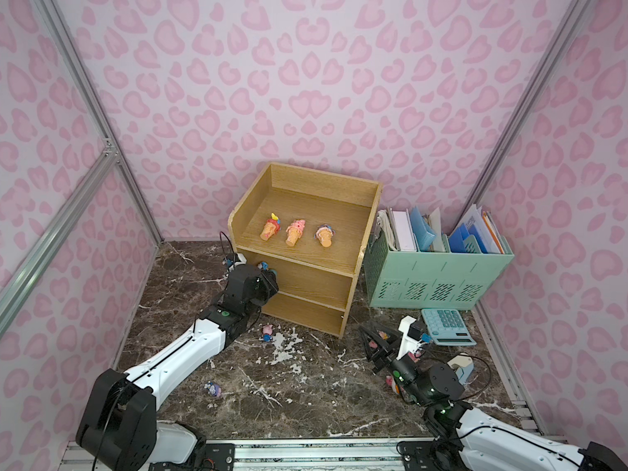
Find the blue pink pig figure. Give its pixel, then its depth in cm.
(267, 329), 95.3 cm
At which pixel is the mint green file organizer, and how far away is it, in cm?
(396, 278), 90.9 cm
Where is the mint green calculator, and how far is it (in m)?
(448, 327), 0.962 m
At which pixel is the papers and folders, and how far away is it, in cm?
(408, 230), 88.1 cm
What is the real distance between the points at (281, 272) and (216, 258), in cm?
38.4
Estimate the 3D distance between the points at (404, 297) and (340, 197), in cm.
38.9
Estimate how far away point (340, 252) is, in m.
0.757
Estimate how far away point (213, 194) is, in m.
1.125
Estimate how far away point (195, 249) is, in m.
1.211
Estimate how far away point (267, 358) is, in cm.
92.3
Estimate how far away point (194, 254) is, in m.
1.198
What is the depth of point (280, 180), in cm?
88.9
